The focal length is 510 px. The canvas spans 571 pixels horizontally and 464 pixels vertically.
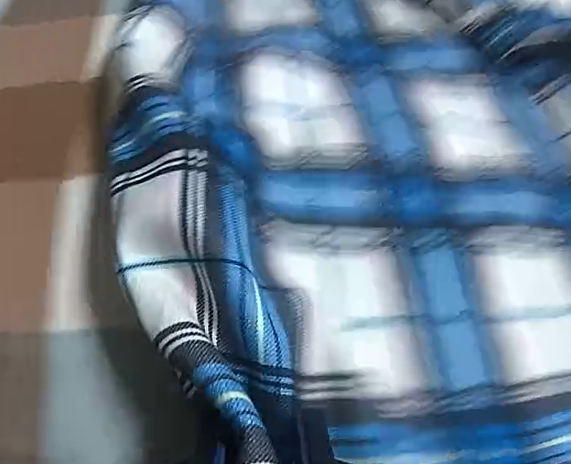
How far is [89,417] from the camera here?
118 millimetres

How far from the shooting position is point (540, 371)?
0.470 ft

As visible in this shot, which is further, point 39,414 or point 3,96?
point 3,96

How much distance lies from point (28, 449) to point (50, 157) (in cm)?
10.0

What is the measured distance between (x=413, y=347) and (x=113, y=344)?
8.5 cm

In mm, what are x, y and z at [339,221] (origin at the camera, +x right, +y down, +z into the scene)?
(18, -3, 167)

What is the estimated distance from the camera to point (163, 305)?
0.117 meters

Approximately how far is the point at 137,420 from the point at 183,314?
3.3cm

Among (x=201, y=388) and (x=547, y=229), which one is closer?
(x=201, y=388)

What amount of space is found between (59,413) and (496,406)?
0.123m

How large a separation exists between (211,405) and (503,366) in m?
0.093

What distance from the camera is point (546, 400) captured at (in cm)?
13.8

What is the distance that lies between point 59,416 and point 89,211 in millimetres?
67

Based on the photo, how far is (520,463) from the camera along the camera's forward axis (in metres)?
0.126

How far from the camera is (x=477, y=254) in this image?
16.6 centimetres

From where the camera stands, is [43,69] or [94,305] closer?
[94,305]

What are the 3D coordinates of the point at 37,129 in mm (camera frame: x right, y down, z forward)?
(-91, -41, 171)

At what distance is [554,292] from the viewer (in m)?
0.163

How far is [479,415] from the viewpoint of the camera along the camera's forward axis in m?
0.133

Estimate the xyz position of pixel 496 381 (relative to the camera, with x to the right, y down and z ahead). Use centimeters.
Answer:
(6.4, 4.3, 13.9)

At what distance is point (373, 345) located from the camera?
14.2 centimetres
